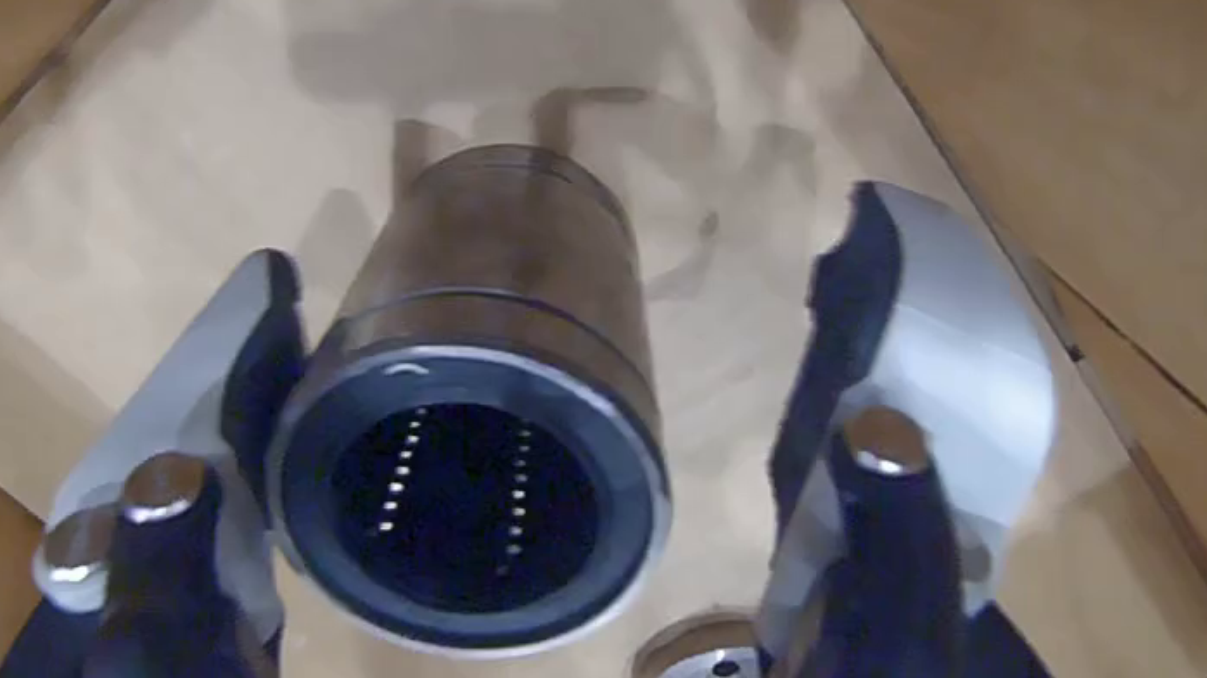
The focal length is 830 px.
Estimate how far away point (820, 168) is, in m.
0.15
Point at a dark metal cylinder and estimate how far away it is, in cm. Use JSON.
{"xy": [452, 384], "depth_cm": 9.3}
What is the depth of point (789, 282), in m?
0.16
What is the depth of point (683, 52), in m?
0.14
